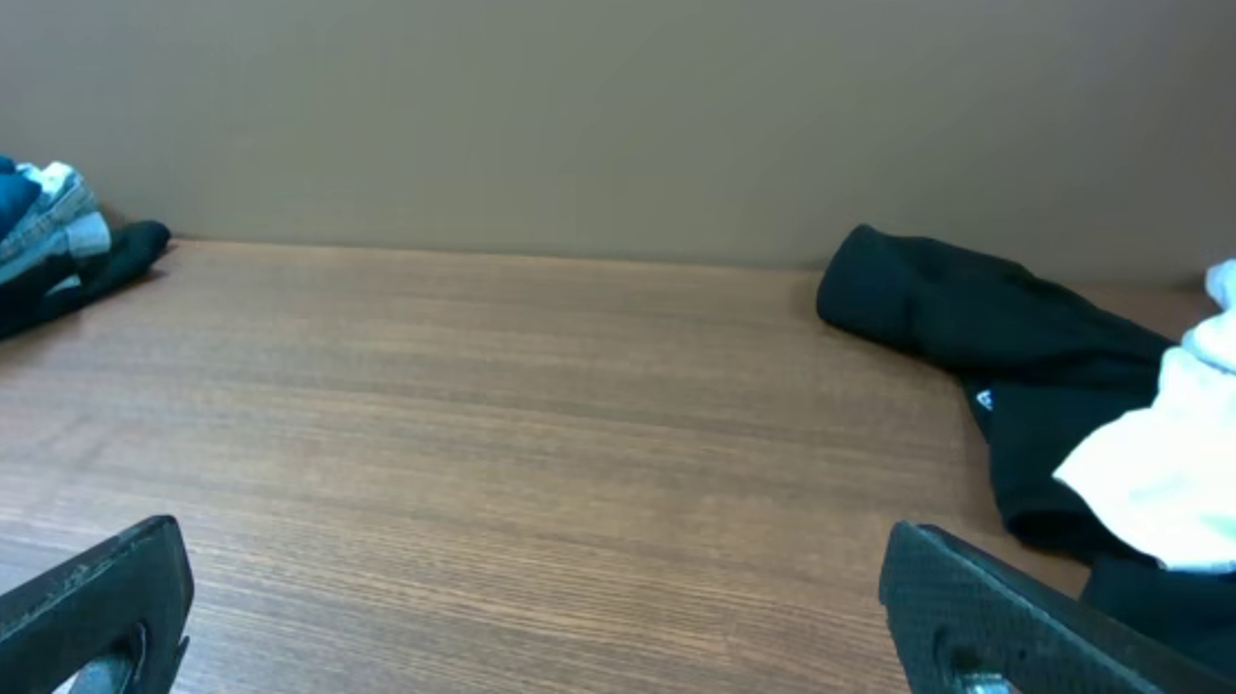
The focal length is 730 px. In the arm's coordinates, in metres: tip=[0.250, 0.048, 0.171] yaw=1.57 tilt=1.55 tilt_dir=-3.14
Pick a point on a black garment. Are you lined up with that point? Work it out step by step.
Black garment: at (1051, 358)
Going straight down, the gripper lands: below the image
Error right in the image ≈ 0.270 m
Error up in the image ≈ 0.274 m
Image right, in the arm's axes = (cos(yaw), sin(yaw)) = (cos(1.57), sin(1.57)) = (0.001, 1.000)
Image up, in the arm's axes = (-sin(yaw), cos(yaw)) = (-1.000, 0.001)
Move = error right × image right + error up × image up = 0.270 × (0.001, 1.000) + 0.274 × (-1.000, 0.001) = (-0.274, 0.270) m
New position = tip + move = (0.250, 0.048) + (-0.274, 0.270) = (-0.024, 0.318) m
Distance to move = √((-0.274)² + 0.270²) = 0.385 m
Lined up (within 0.02 m)? 0.385 ≥ 0.02, so no
